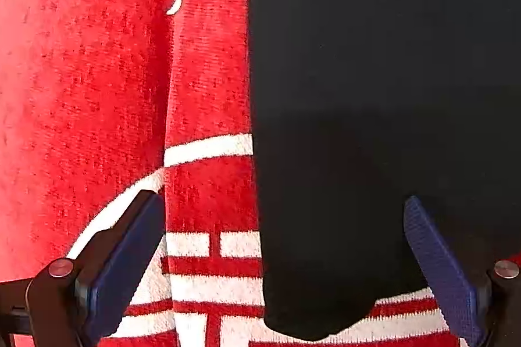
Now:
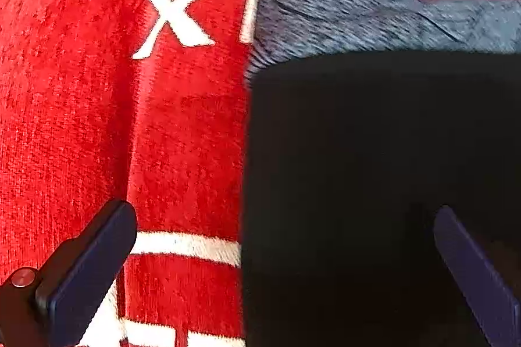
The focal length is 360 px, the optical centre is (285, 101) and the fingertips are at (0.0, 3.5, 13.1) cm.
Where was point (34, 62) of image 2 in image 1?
[84, 24]
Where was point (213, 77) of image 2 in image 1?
[228, 7]
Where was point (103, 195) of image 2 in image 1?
[146, 120]
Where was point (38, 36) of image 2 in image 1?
[87, 5]
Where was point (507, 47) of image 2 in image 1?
out of view
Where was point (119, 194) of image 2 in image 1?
[160, 119]
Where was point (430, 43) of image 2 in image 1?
out of view
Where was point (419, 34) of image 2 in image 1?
out of view
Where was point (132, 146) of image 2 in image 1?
[170, 78]
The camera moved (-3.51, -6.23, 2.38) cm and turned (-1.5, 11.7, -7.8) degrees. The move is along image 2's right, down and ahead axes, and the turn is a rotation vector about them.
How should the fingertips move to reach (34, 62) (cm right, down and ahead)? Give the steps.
Same point in image 1: (84, 24)
Lens distortion: too large to triangulate
Depth by eye ≈ 17.3 cm
Right of the camera ≈ -14.8 cm
Down from the camera ≈ -2.3 cm
From the fingertips = (right, down, depth) - fingertips = (-14.8, -2.3, 17.3) - (0.0, 3.5, 13.1) = (-14.8, -5.8, 4.2) cm
Is that point where the fingertips would close? no
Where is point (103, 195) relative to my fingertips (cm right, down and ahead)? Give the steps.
Same point in image 1: (146, 120)
Lens distortion: too large to triangulate
Depth by eye ≈ 16.8 cm
Right of the camera ≈ -9.6 cm
Down from the camera ≈ 5.0 cm
From the fingertips = (right, down, depth) - fingertips = (-9.6, 5.0, 16.8) - (0.0, 3.5, 13.1) = (-9.6, 1.5, 3.7) cm
Is that point where the fingertips would close? no
